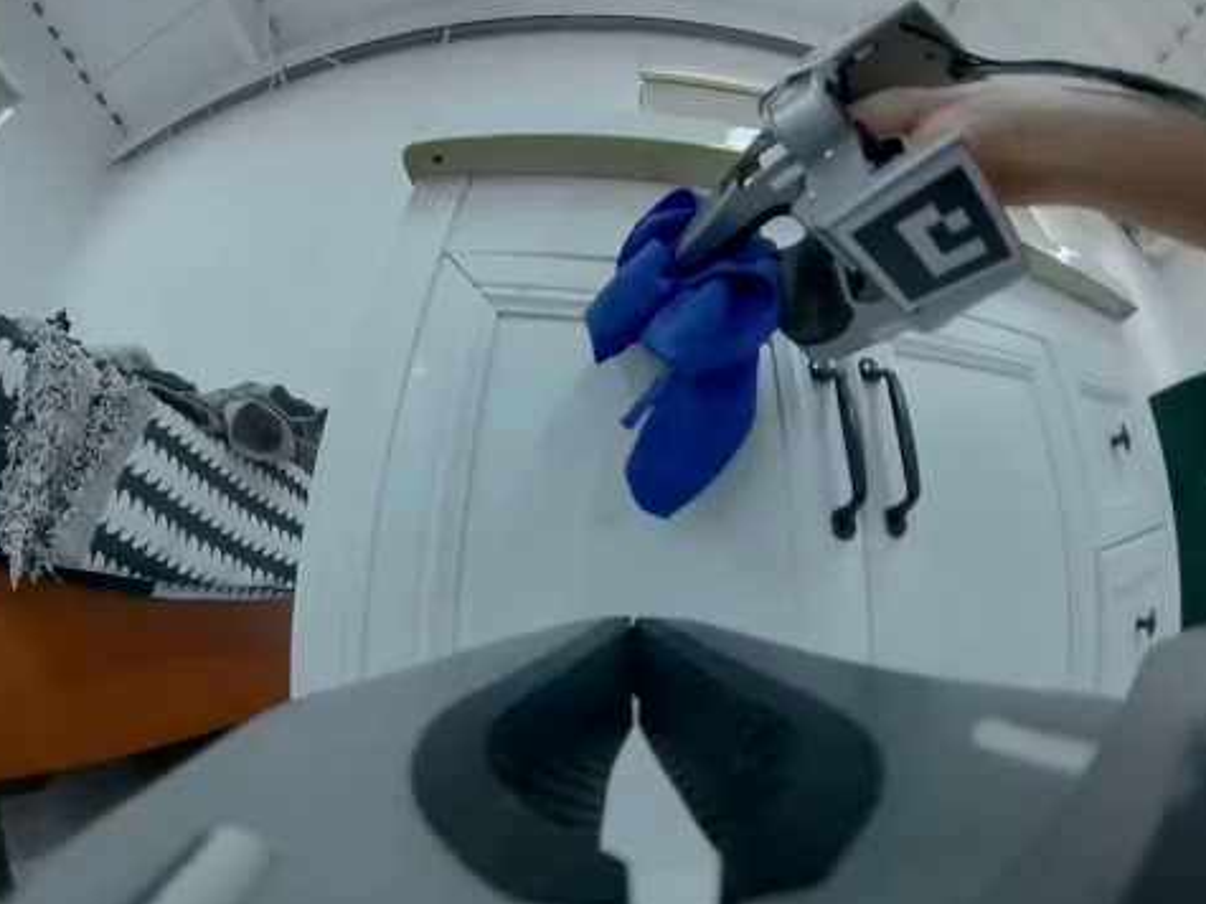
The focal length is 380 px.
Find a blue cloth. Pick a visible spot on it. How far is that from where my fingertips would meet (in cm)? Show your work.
Where the fingertips would meet: pixel (649, 604), depth ≈ 11.0 cm
Blue cloth: pixel (707, 323), depth ≈ 18.3 cm
Forward = object depth − fingertip depth = 18.3 − 11.0 = 7.3 cm
Right of the fingertips ≈ 3.3 cm
Down from the fingertips ≈ -10.5 cm
Total distance = √(forward² + right² + down²) = √(7.3² + 3.3² + (-10.5)²) = 13.2 cm
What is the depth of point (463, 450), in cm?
21.1
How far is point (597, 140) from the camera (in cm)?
26.0
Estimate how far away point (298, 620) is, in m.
0.17
